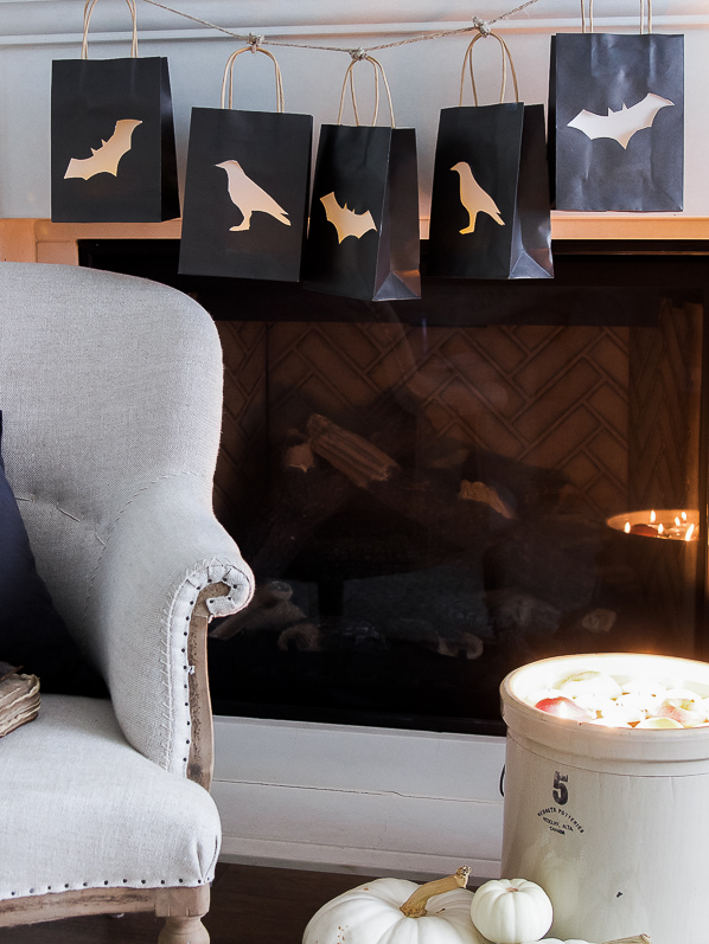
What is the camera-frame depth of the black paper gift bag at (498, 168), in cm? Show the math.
Opposite edges: (490, 30), (490, 279)
Physical size across the view ≈ 33.9 cm
Apparent size = 279 − 30 = 249 px
Focal length ≈ 1040 px
Distance = focal length × physical size / apparent size = 1040 × 33.9 / 249 = 141.6 cm
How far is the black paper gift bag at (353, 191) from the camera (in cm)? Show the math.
Opposite edges: (361, 52), (361, 300)
Physical size across the view ≈ 34.5 cm
Apparent size = 300 − 52 = 248 px
Distance = focal length × physical size / apparent size = 1040 × 34.5 / 248 = 144.7 cm
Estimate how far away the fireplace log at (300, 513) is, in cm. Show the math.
Opposite edges: (345, 476), (256, 580)
Physical size across the view ≈ 24.3 cm
Apparent size = √((345 − 256)² + (580 − 476)²) = 137 px
Distance = focal length × physical size / apparent size = 1040 × 24.3 / 137 = 184.5 cm
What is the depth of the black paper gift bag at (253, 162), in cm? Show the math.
Opposite edges: (258, 45), (240, 278)
Physical size across the view ≈ 33.3 cm
Apparent size = √((258 − 240)² + (278 − 45)²) = 234 px
Distance = focal length × physical size / apparent size = 1040 × 33.3 / 234 = 148.0 cm
